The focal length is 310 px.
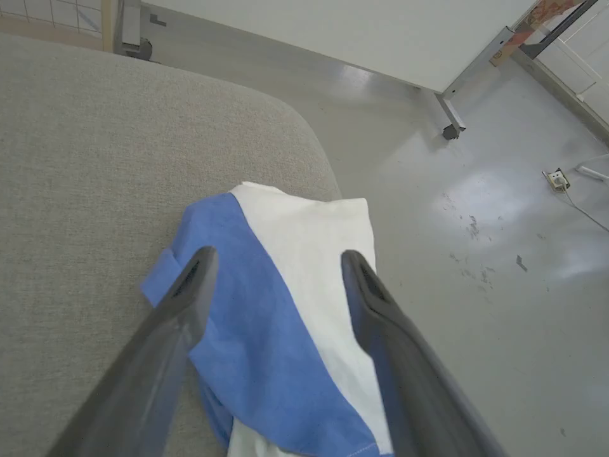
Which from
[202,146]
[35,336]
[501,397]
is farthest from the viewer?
[501,397]

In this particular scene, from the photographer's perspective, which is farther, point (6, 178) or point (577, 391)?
point (577, 391)

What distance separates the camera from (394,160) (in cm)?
108.6

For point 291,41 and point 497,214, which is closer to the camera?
point 291,41

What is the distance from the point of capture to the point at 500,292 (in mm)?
1004

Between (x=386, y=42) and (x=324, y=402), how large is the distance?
112.5 cm

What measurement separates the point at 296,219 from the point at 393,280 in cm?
65.2

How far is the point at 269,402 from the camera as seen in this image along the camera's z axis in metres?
0.167

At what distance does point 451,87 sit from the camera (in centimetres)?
125.4

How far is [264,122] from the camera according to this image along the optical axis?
33.4cm

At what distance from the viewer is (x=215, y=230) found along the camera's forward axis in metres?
0.198

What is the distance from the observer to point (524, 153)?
1.618 metres

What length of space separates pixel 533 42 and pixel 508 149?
1.438m

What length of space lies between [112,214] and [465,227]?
1107 millimetres

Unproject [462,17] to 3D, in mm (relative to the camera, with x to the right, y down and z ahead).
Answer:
(490, -658, 1008)

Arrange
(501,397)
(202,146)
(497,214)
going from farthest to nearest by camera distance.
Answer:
(497,214) → (501,397) → (202,146)

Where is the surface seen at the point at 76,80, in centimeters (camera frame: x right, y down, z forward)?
(-18.9, -12.4, 23.4)

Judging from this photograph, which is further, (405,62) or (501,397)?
(405,62)

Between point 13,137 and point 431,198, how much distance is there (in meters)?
1.082

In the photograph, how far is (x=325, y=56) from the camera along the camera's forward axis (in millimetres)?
1020

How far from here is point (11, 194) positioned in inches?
6.57

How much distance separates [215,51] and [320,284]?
3.114 ft

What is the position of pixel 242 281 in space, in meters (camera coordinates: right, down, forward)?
(-0.039, 0.033, 0.193)
